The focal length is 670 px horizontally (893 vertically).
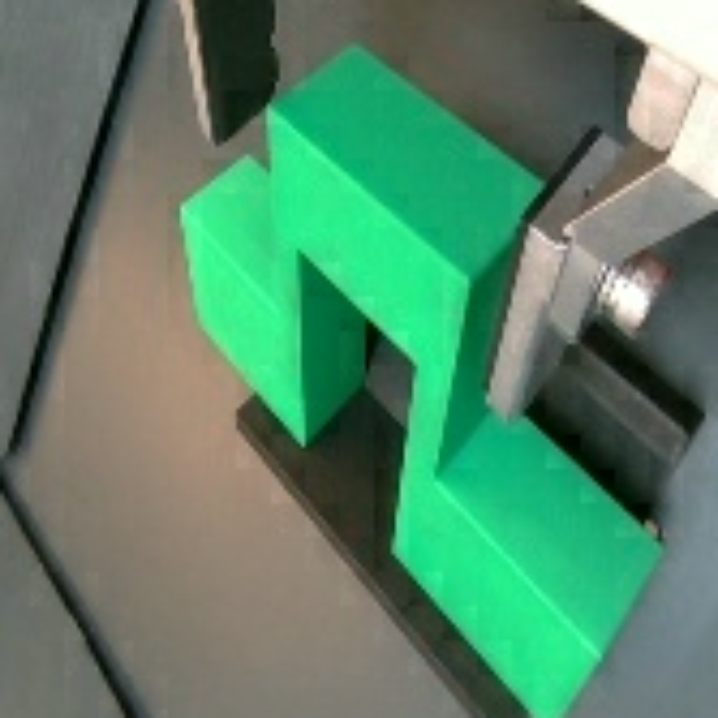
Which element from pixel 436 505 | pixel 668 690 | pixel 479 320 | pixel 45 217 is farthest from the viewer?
pixel 45 217

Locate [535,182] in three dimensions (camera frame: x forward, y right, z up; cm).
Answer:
(14.9, 3.8, 2.9)

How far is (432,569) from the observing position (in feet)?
0.651

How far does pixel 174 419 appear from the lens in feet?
1.005

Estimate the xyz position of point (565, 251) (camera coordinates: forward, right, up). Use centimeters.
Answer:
(10.1, 3.1, 1.2)

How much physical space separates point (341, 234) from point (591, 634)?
9.1 cm

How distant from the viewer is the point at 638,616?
0.679 ft

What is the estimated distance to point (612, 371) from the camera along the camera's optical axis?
6.45 inches

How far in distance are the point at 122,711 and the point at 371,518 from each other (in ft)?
0.611

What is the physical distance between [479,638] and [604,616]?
0.045 metres

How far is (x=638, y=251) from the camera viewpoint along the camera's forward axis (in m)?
0.097

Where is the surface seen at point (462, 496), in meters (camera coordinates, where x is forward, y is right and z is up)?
(0.174, 0.026, -0.027)

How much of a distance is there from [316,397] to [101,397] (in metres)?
0.160

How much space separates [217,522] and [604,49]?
0.205 metres

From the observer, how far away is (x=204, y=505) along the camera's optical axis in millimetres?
297

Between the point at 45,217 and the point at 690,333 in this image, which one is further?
the point at 45,217

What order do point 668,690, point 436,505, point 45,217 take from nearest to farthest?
1. point 436,505
2. point 668,690
3. point 45,217

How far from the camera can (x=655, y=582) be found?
20.4cm

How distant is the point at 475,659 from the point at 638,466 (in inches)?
2.54

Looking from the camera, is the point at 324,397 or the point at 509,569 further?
the point at 324,397

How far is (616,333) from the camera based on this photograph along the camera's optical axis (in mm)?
208

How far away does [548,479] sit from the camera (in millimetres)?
178

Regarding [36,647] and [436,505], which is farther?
[36,647]
